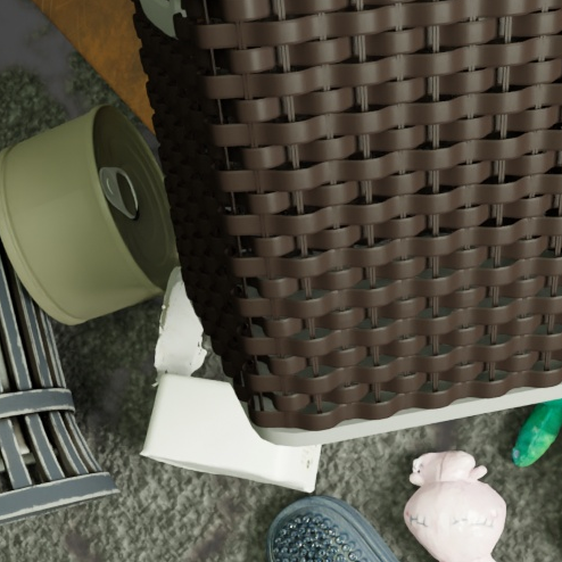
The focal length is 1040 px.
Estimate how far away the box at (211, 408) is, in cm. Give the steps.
Opposite edges: (178, 268), (144, 456)
Actual span ~ 12.4 cm
Span in pixels = sqrt((178 - 144)**2 + (456 - 268)**2) = 191 px
Depth = focal length * actual span / span in pixels = 1040 * 12.4 / 191 = 67.5 cm
